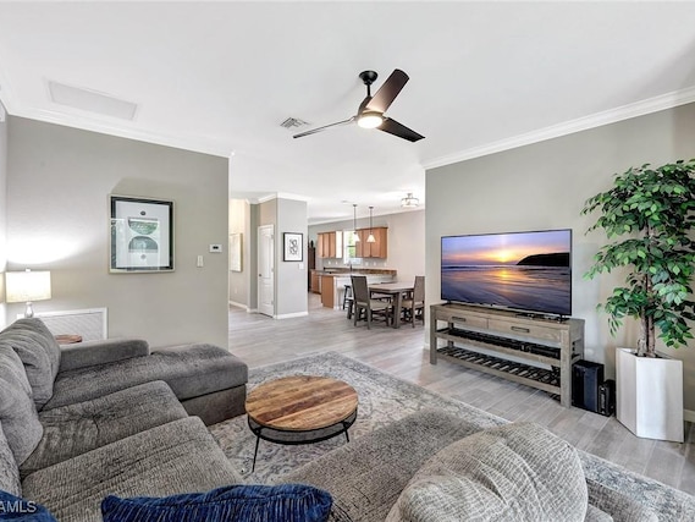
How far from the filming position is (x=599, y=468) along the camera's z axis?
2079mm

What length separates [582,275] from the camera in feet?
10.5

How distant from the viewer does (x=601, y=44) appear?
6.82 feet

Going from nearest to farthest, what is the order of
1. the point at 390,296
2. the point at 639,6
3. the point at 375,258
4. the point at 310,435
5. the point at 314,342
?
1. the point at 639,6
2. the point at 310,435
3. the point at 314,342
4. the point at 390,296
5. the point at 375,258

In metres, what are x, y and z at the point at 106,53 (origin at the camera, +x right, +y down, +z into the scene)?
(-1.56, -1.35, 2.12)

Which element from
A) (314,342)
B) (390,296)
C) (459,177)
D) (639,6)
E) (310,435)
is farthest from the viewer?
(390,296)

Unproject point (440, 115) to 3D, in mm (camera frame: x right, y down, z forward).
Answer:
(865, -1355, 3085)

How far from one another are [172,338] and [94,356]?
1.24 m

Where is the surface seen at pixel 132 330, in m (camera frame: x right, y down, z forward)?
(-2.24, 0.72, 3.41)

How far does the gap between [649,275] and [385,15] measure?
2.63 meters

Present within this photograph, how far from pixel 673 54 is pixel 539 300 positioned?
2.06m

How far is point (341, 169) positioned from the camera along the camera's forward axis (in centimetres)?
487

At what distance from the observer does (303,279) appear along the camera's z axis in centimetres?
725

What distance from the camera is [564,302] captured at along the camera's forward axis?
10.1 feet

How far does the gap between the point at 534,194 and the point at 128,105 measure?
158 inches

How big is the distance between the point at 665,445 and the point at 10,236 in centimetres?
535

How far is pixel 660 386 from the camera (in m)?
2.41

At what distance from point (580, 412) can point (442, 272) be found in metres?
1.92

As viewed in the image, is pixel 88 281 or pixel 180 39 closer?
pixel 180 39

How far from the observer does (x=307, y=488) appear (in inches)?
27.4

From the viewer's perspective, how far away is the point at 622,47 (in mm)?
2104

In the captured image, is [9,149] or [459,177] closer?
[9,149]

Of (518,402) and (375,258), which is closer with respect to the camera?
(518,402)
